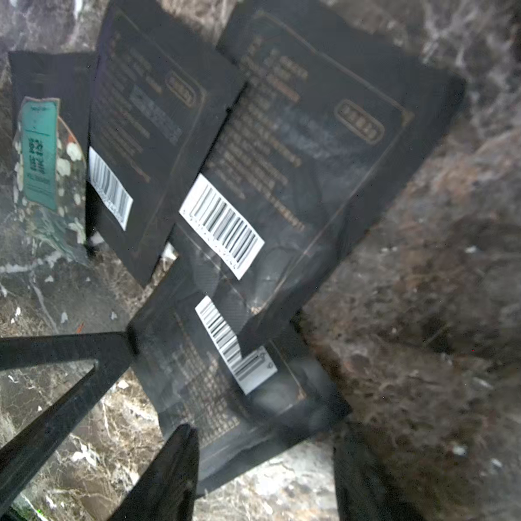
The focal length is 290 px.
approach-axis distance from fingertips to the barcode label located at (250, 370)	1.7 cm.
offset from gripper axis to the barcode label located at (250, 370)	0.5 cm to the left, 1.0 cm up.
